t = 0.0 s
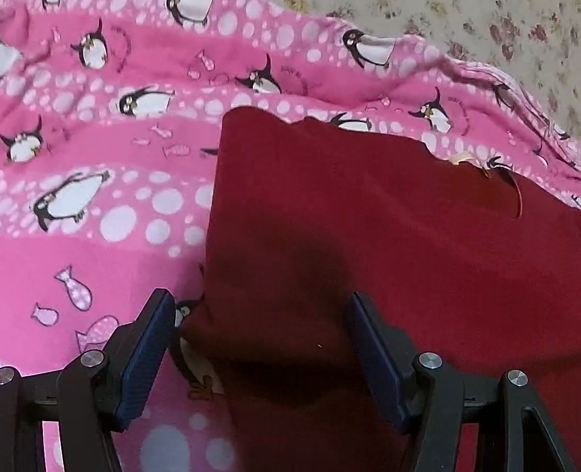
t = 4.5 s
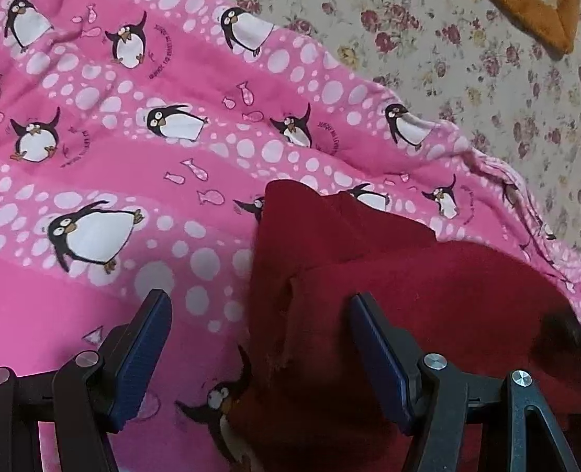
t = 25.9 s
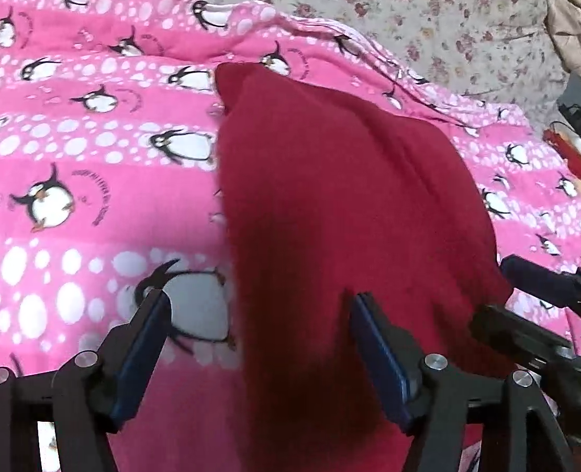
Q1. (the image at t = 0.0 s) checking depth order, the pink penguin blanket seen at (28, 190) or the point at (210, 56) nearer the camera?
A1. the pink penguin blanket seen at (28, 190)

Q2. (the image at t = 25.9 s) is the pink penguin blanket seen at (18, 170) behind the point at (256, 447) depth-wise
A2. yes

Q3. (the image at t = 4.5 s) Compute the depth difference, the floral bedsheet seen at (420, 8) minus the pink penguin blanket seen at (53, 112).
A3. 96 millimetres

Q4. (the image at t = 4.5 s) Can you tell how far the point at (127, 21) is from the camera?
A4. 226 millimetres

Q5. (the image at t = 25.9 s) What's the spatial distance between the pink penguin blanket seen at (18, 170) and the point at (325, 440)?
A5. 254 millimetres

